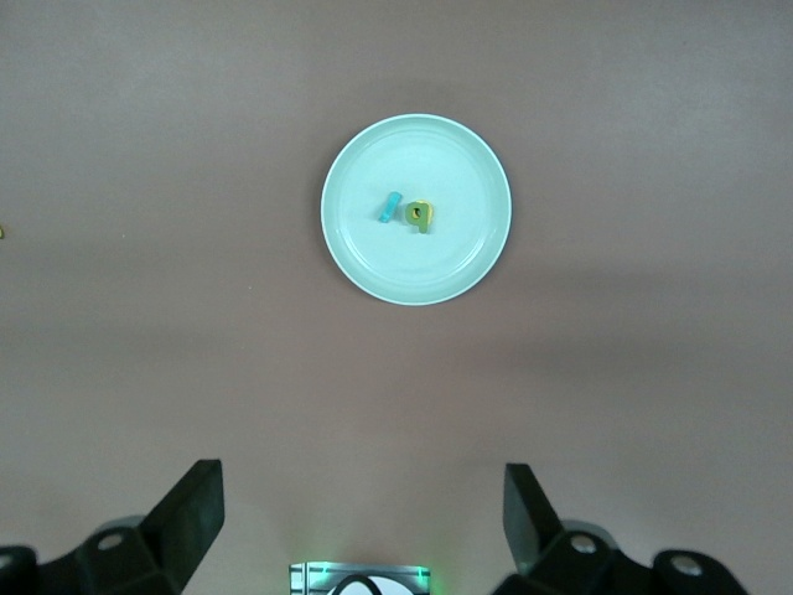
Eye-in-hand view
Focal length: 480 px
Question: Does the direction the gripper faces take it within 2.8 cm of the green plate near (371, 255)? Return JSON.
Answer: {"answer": false}

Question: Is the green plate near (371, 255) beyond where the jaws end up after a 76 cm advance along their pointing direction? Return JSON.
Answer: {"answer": false}

